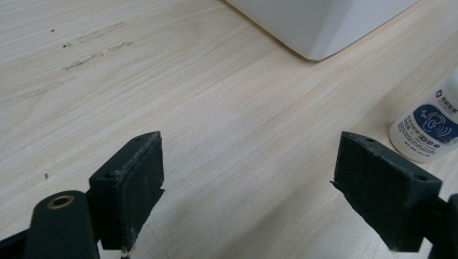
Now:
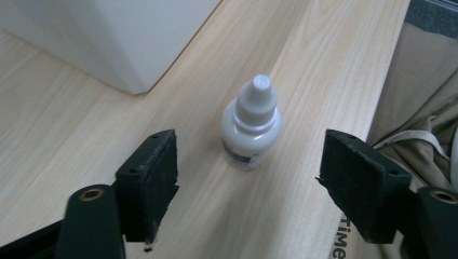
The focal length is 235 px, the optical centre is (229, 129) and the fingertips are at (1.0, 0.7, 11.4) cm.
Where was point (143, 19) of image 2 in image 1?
out of view
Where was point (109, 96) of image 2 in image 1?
[279, 54]
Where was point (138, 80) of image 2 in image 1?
[328, 42]
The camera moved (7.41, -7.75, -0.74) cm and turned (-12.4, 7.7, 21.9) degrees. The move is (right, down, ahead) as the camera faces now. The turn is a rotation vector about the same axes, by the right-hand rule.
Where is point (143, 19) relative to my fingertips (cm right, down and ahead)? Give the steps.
Match in image 1: out of view, so can't triangulate
Depth ~ 12.7 cm
Right of the camera = (x - centre x) * depth / focal length = (143 - 229) * 12.7 / 235 = -4.6 cm
Down from the camera = (y - centre y) * depth / focal length = (19 - 129) * 12.7 / 235 = -5.9 cm
From the fingertips = (right, down, depth) - fingertips = (-4.6, -5.9, 12.7) - (1.0, 0.7, 11.4) = (-5.6, -6.6, 1.3) cm
Would closing now pinch that exact spot? no
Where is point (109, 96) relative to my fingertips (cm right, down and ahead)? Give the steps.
Match in image 1: (279, 54)
Lens distortion: small
With the camera's turn undone = (279, 54) rotated by (12.4, -7.7, -21.9) degrees = (206, -14)
Parallax in y = -14 - 96 = -110 px
Pixels from centre = -14 - 129 = -143 px
Depth = (focal length * move down - pixels from centre * move ahead) / parallax = (235 * (-7.75) - (-143) * (-0.74)) / (-110) = (-1821.25 - 105.82) / (-110) = -1927.07 / (-110) = 17.5 cm
Right of the camera = (x - centre x) * depth / focal length = (109 - 229) * 17.5 / 235 = -8.9 cm
Down from the camera = (y - centre y) * depth / focal length = (96 - 129) * 17.5 / 235 = -2.5 cm
From the fingertips = (right, down, depth) - fingertips = (-8.9, -2.5, 17.5) - (1.0, 0.7, 11.4) = (-9.9, -3.2, 6.1) cm
Would closing now pinch that exact spot? no
